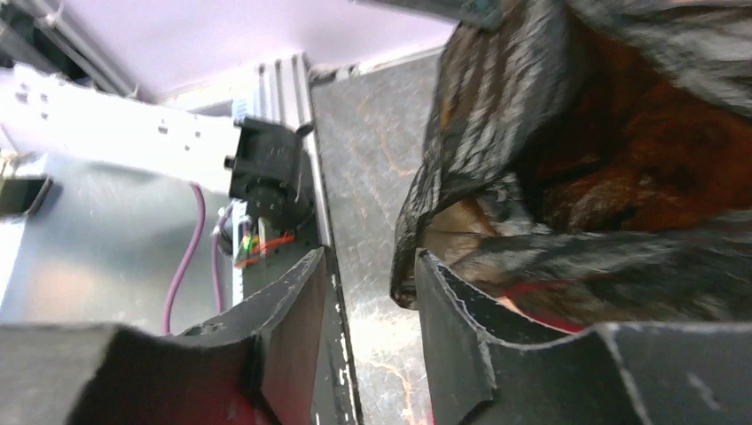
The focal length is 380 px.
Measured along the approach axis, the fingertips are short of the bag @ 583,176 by 18.8 cm.
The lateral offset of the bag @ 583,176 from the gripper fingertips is 21.1 cm right.
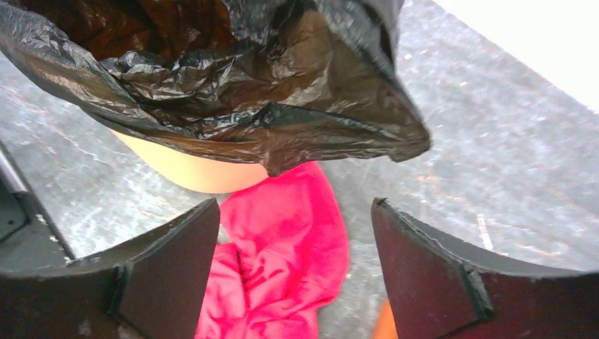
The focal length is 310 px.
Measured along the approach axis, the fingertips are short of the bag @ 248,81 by 6.7 cm.
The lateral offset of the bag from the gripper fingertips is 2.7 cm left.
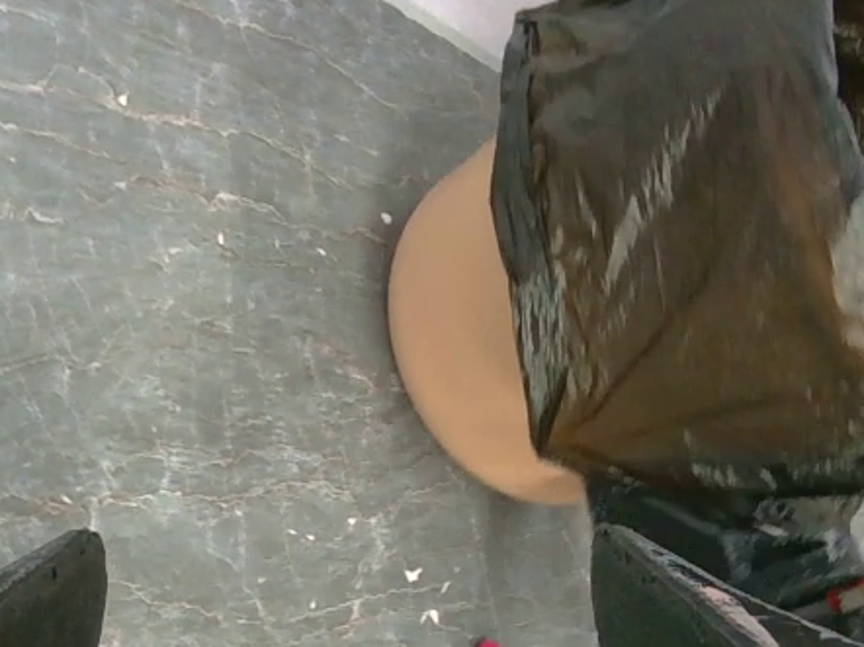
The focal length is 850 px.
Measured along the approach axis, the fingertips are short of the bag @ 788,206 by 13.9 cm.
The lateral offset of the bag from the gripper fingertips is 13.6 cm right.
